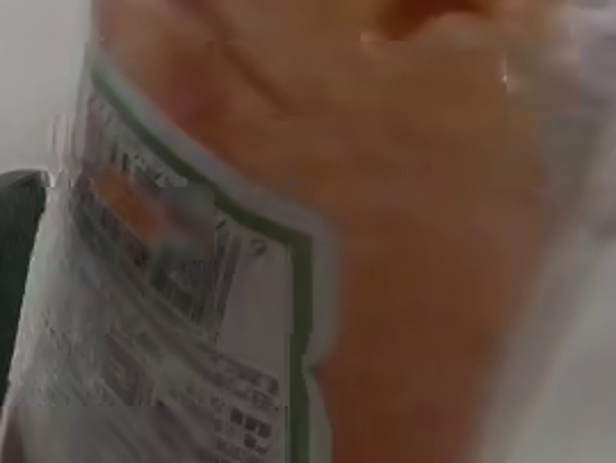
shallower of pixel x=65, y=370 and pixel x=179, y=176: Pixel x=179, y=176
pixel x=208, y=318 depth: 8.3 cm
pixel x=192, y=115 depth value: 7.5 cm
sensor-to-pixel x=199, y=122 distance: 7.5 cm
